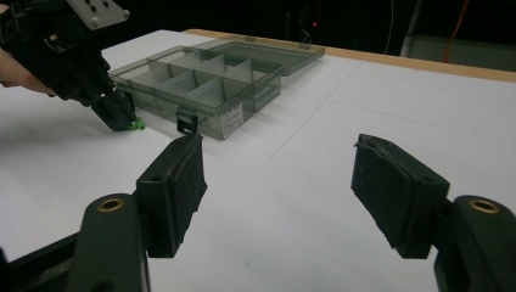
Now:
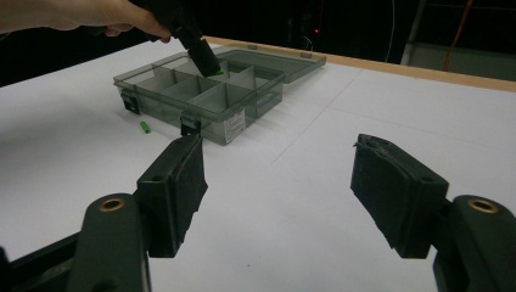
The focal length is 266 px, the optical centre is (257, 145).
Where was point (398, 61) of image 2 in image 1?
[397, 53]
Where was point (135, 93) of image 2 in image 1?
[130, 88]
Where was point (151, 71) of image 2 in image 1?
[146, 65]
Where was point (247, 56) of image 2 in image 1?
[244, 49]
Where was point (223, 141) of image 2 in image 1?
[220, 136]
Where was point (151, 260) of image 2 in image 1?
[150, 260]
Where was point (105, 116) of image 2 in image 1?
hidden
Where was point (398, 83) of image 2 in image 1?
[398, 75]
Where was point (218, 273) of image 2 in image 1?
[216, 271]
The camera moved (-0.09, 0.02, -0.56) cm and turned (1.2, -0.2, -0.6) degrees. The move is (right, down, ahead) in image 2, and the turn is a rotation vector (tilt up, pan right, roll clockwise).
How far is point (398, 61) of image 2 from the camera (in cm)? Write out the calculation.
Match in image 1: (397, 53)
Lens distortion: small
With the camera's turn undone = (397, 53) rotated by (-1.2, 0.2, 0.6) degrees = (398, 60)
Shift in y = 60 - 61 = -1 px, too small to triangulate
Estimated depth ≈ 157.0 cm
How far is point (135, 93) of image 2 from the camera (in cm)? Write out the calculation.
Match in image 1: (130, 88)
Lens distortion: small
With the camera's turn undone = (130, 88) rotated by (-1.2, 0.2, 0.6) degrees = (132, 93)
Shift in x = 132 - 135 = -3 px, too small to triangulate
Estimated depth ≈ 33.3 cm
